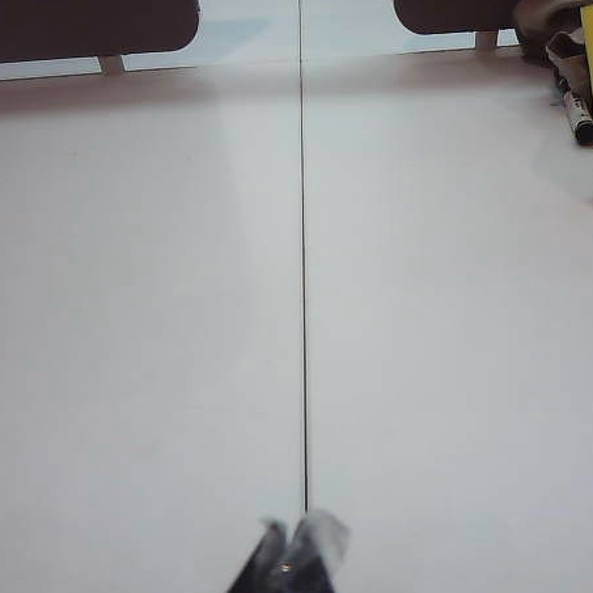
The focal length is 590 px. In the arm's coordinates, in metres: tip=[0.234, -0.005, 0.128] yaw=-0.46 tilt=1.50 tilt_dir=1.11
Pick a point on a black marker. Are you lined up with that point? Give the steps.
Black marker: at (580, 119)
Where the gripper would land if lowered vertically: below the picture
Gap right in the picture ≈ 0.176 m
Gap up in the picture ≈ 0.403 m
Picture right, in the arm's axes = (cos(yaw), sin(yaw)) = (cos(-0.46), sin(-0.46)) = (0.896, -0.444)
Picture up, in the arm's axes = (-sin(yaw), cos(yaw)) = (0.444, 0.896)
Move = gap right · picture right + gap up · picture up = 0.176 · (0.896, -0.444) + 0.403 · (0.444, 0.896) = (0.337, 0.283) m
Target = tip + move = (0.234, -0.005) + (0.337, 0.283) = (0.571, 0.278) m
Distance to move = √(0.337² + 0.283²) = 0.440 m
Lined up (within 0.02 m)? 0.440 ≥ 0.02, so no
